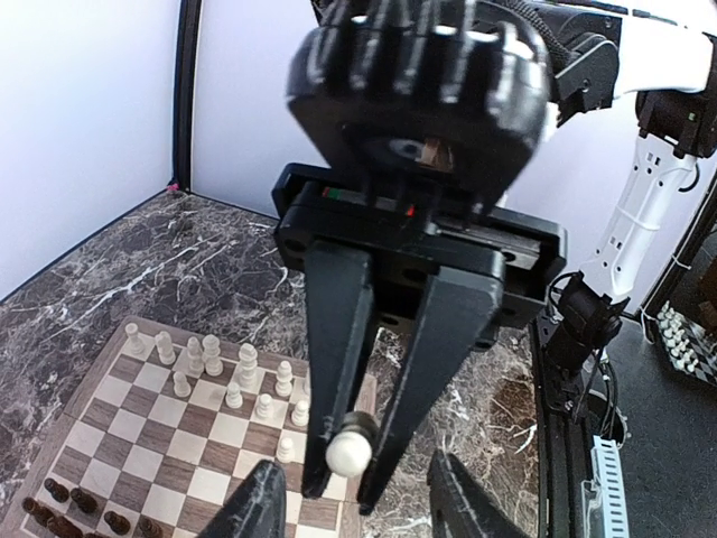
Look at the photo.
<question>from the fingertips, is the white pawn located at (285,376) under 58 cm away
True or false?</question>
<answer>True.</answer>
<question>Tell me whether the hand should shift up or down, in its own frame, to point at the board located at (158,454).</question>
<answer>Down.</answer>
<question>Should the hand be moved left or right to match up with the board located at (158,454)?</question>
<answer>Left.</answer>
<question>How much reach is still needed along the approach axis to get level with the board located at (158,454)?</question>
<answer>125 mm.</answer>
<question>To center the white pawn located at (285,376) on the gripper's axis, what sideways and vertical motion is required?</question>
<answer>Left 62 mm, down 138 mm.</answer>
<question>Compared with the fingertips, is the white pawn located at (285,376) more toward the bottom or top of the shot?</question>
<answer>Top.</answer>
